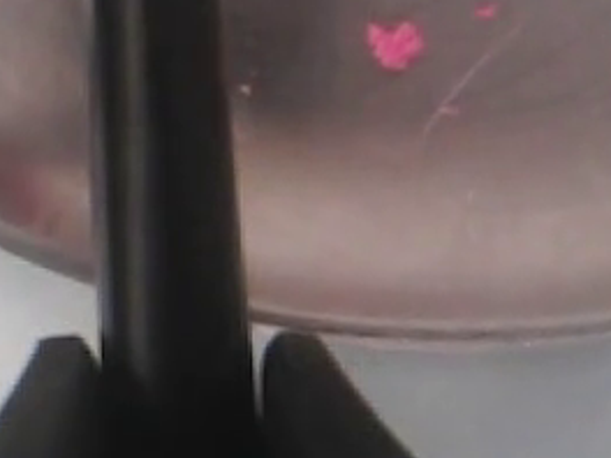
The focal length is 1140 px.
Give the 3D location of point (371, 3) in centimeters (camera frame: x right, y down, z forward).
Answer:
(0.9, -3.0, 15.1)

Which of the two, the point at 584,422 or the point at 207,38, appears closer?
the point at 207,38

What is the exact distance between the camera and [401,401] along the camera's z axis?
16.4 centimetres

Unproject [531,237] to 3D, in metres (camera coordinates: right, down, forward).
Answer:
(0.029, 0.001, 0.153)

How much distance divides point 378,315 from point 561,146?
0.033 metres

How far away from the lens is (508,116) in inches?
6.06

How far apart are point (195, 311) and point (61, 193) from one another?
4.7 centimetres

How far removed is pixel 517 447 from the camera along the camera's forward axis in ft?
0.545

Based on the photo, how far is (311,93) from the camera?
0.152 metres

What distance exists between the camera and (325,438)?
0.095 metres

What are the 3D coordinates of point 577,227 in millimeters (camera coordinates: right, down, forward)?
(35, 0, 153)

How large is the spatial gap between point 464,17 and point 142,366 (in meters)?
0.070

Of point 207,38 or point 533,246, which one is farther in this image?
point 533,246

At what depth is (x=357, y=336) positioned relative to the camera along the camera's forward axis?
0.483 ft

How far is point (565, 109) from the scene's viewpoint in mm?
154

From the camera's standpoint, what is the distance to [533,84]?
0.154 meters

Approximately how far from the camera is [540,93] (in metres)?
0.154

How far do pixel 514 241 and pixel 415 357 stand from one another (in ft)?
0.074

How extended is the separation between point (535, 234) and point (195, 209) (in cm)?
5.8

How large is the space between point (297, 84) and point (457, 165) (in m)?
0.023
